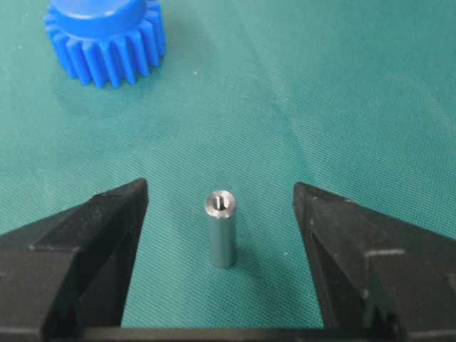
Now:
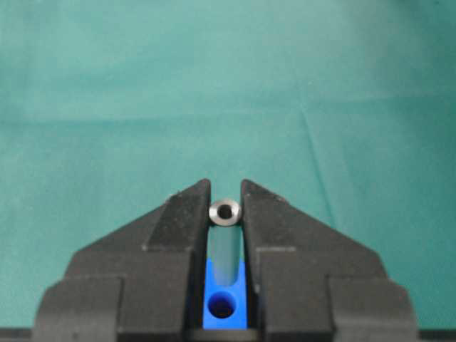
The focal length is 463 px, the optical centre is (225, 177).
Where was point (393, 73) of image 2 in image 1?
out of view
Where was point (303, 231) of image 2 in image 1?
on the gripper
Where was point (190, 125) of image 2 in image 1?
out of view
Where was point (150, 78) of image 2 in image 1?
out of view
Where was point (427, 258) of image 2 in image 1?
out of view
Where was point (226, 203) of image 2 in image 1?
moved
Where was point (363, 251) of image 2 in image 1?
on the gripper
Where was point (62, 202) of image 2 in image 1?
out of view
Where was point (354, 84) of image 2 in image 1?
out of view
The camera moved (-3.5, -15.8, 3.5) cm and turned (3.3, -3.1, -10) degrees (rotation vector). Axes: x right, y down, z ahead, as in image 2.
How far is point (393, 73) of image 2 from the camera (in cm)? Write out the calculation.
In image 1: out of view, so can't triangulate
Estimated depth: about 38.8 cm
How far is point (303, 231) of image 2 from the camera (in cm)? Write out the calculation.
In image 1: it moves with the camera, so can't triangulate
Estimated depth: about 10.7 cm
